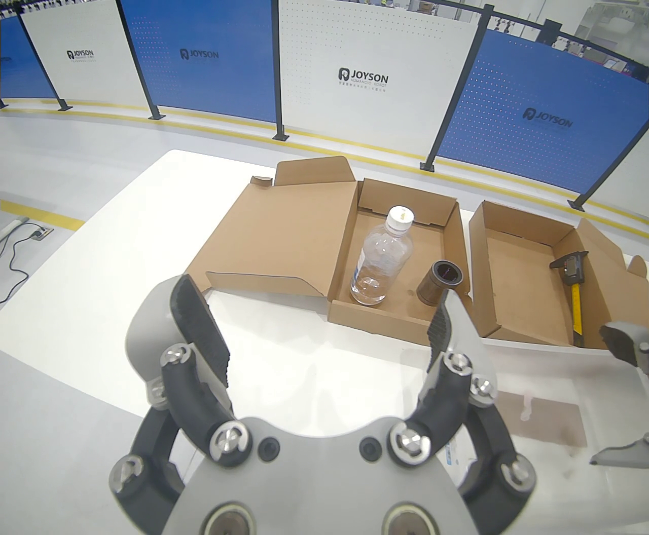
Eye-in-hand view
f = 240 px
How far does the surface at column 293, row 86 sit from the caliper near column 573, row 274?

Roughly 2405 millimeters.

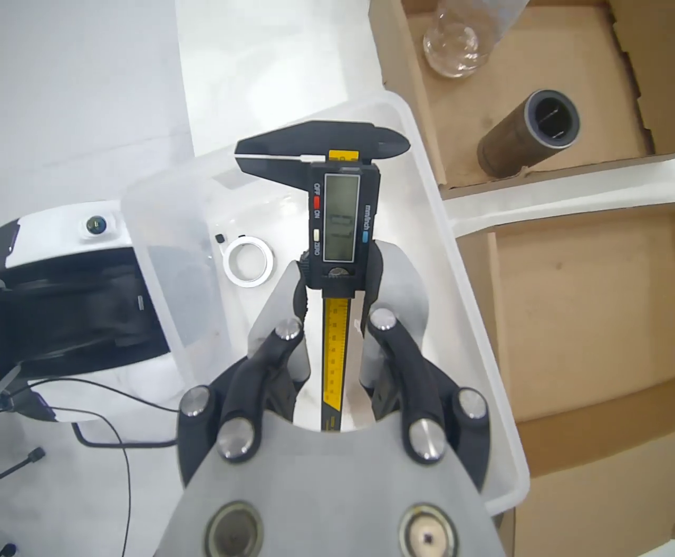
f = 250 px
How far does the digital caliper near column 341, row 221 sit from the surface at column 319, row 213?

Roughly 10 millimeters.

